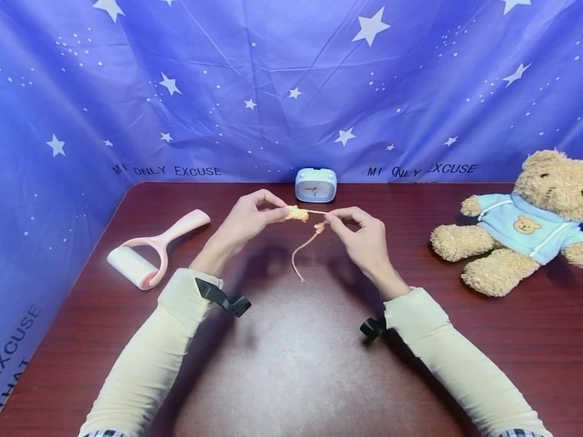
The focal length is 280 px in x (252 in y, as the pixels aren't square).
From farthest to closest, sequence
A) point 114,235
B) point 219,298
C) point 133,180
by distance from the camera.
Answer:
1. point 133,180
2. point 114,235
3. point 219,298

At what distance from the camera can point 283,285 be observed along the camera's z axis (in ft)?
1.74

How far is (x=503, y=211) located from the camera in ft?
1.72

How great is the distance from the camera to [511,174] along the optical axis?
658 millimetres

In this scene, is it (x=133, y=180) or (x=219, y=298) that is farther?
(x=133, y=180)

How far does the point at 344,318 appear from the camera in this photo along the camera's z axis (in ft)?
1.60

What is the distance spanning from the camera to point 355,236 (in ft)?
1.37

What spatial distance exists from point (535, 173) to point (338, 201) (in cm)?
36.8

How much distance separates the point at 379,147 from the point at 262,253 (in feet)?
1.18

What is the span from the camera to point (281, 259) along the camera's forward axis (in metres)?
0.56

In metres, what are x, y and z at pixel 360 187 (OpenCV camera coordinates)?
(0.174, -0.086, 0.713)

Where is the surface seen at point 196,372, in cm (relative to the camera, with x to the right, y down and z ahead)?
(-14.9, 26.8, 44.3)

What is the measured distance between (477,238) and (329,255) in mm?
277

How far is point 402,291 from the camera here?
0.39 metres

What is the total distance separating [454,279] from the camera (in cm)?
52.3

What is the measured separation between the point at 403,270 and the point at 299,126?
0.36m

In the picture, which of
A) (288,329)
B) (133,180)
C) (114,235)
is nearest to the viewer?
(288,329)

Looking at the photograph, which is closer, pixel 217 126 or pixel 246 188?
pixel 217 126

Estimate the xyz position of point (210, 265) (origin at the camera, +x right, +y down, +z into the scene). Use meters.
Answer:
(-0.108, 0.069, 0.377)

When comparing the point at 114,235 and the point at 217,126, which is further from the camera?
the point at 114,235

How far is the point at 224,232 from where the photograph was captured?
38.9cm

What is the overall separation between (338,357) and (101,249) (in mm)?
510

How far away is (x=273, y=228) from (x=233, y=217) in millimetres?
210
